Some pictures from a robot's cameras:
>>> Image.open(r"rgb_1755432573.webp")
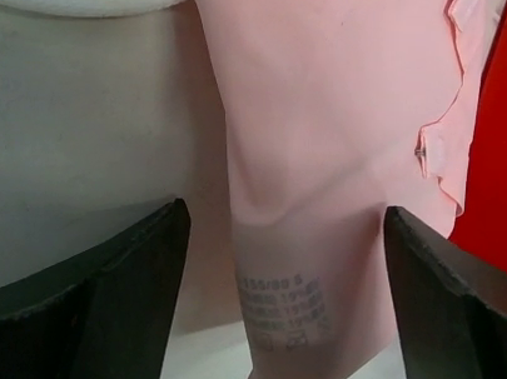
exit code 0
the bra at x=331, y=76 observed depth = 12.5 centimetres
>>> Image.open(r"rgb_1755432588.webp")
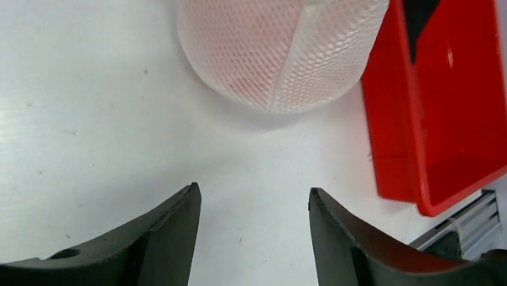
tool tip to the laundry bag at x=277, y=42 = 10.1 centimetres
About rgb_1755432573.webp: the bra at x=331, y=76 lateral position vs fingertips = right by 1.3 centimetres
